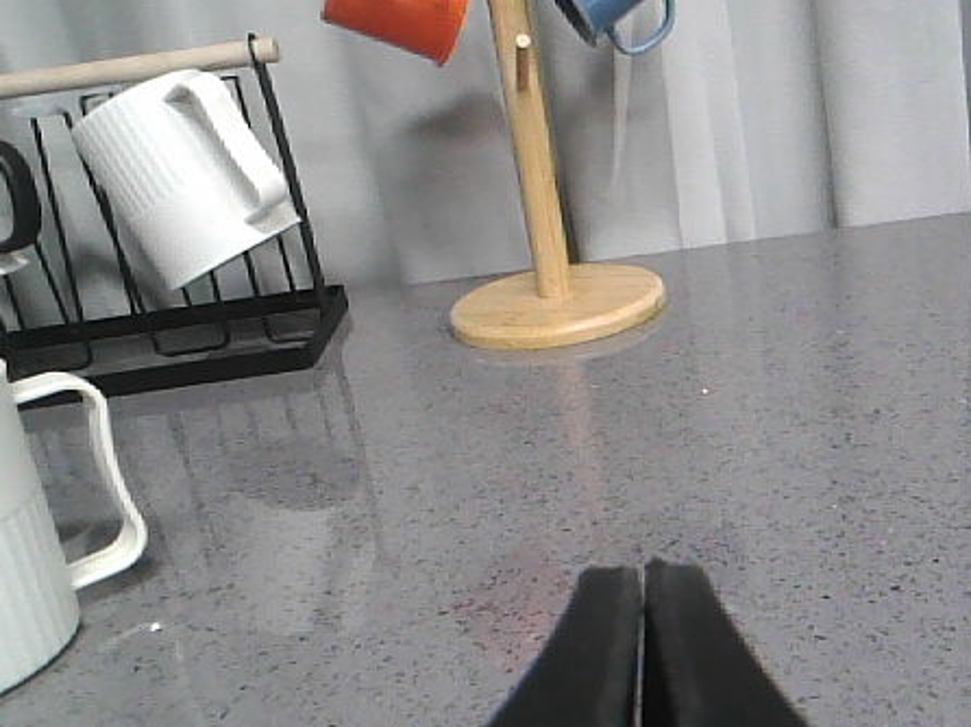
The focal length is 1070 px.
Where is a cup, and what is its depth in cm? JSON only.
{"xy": [3, 532], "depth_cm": 33.2}
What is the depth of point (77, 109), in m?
0.636
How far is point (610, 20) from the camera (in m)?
0.575
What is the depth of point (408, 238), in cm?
75.9
